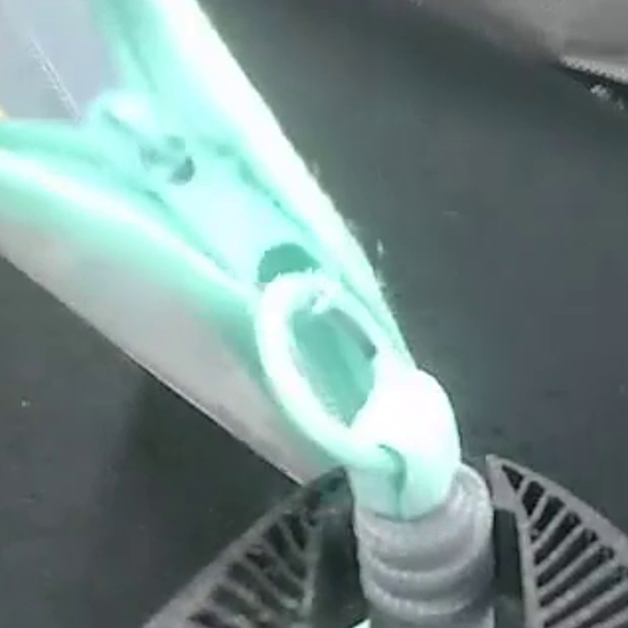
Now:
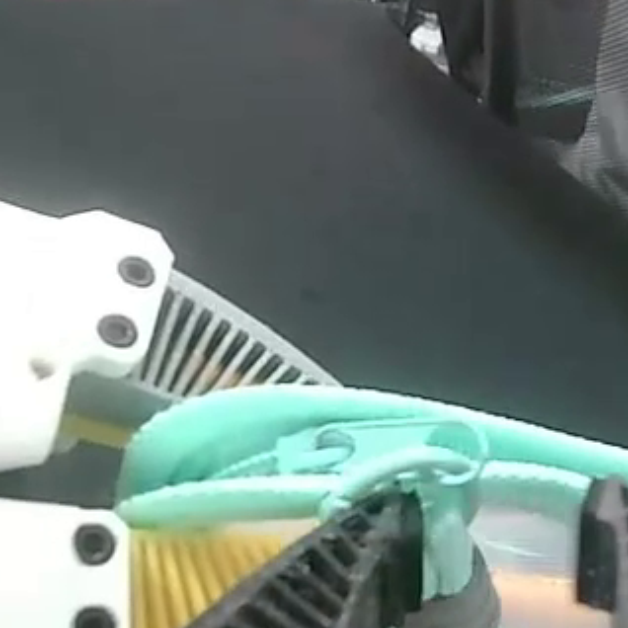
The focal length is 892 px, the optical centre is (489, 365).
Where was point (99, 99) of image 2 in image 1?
out of view
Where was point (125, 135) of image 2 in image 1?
out of view
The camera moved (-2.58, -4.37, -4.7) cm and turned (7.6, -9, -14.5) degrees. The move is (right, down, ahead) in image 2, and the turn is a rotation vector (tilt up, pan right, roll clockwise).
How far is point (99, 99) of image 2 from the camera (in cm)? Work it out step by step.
Match in image 1: out of view, so can't triangulate
Depth by eye ≈ 51.6 cm
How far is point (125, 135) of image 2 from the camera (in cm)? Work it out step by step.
Match in image 1: out of view, so can't triangulate
Depth by eye ≈ 49.9 cm
